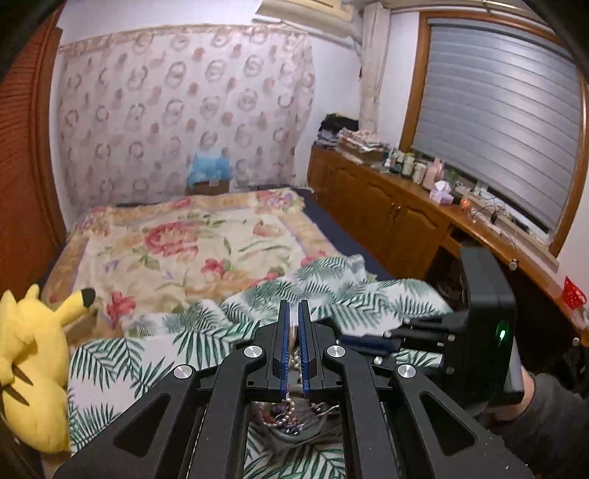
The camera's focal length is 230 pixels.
Depth reading at the point at <247, 127>? Answer in m. No need to be exact. Return JSON.
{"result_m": 1.7}
Depth reading at the point at <311, 164>? Answer in m. No need to be exact. Return JSON.
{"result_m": 2.1}
i need the depth for the point at <186, 173>
Answer in m. No need to be exact. Return JSON.
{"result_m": 1.7}
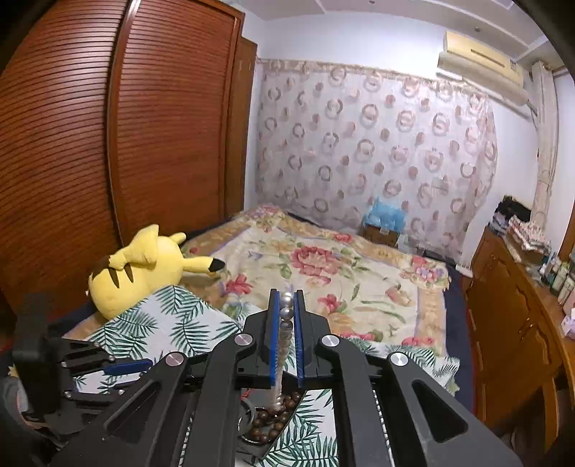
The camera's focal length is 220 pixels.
Depth reading at the point at <378, 232>? Answer in m. No need to be exact. Return JSON.
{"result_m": 1.7}
Depth reading at the point at <171, 175>? Answer in m. No need to be exact. Return JSON.
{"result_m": 1.0}
i need the depth for the point at <299, 171>
Answer in m. No need to be exact. Return JSON.
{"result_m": 2.1}
